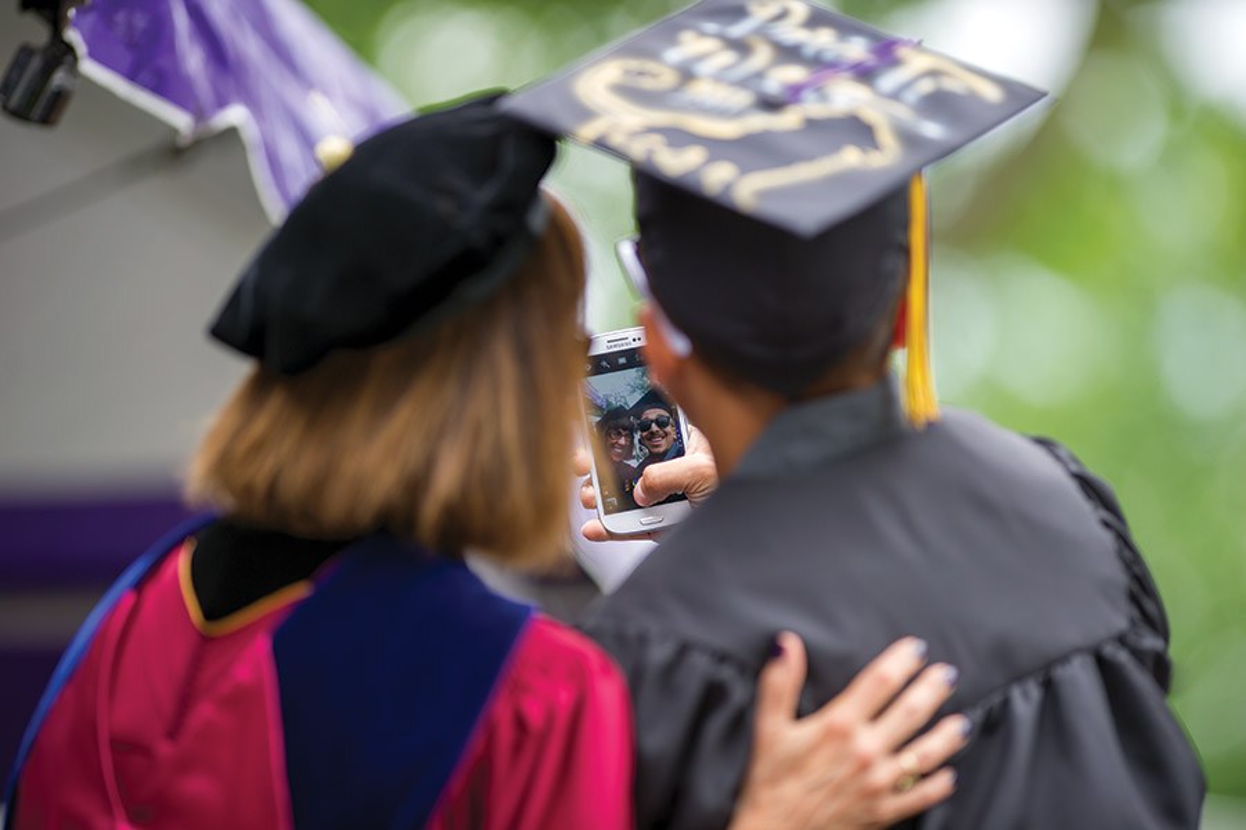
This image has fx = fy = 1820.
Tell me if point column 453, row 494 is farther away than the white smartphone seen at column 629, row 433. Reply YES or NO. NO
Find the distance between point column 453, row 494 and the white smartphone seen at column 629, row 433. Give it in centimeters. approx. 37.7 centimeters
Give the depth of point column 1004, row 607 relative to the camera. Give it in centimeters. approx. 102.1 centimeters
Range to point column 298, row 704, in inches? approx. 37.0 inches
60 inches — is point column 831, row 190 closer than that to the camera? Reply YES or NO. YES
